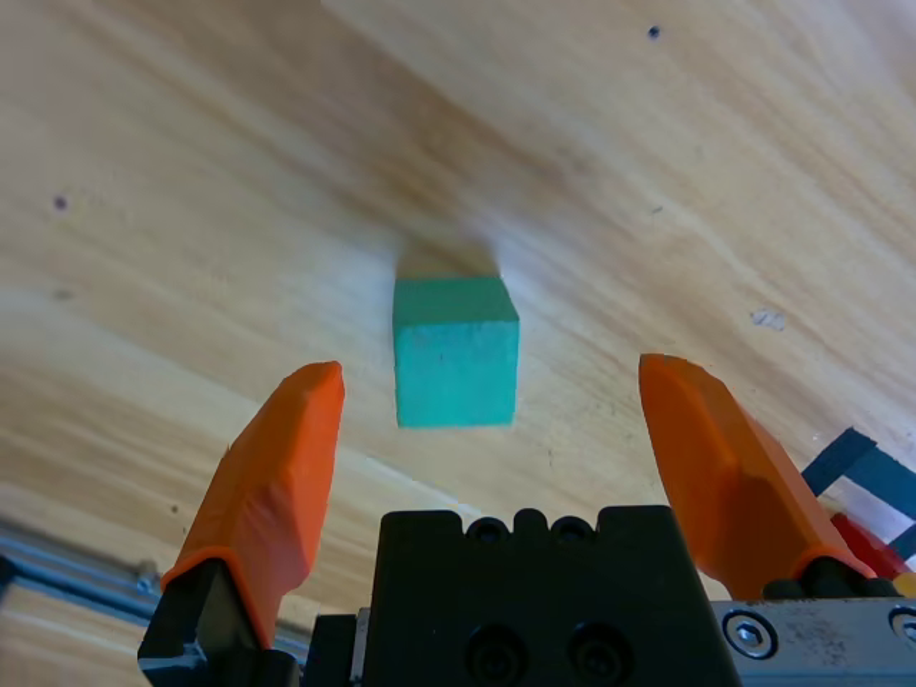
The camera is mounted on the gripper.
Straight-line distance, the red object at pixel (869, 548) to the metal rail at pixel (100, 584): 366 mm.
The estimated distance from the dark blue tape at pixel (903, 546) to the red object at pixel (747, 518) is 287 mm.
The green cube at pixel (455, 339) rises 41 mm from the work surface.
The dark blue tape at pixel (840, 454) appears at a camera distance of 267 mm.
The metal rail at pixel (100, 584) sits 258 mm from the camera.
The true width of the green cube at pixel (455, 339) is 39 mm.
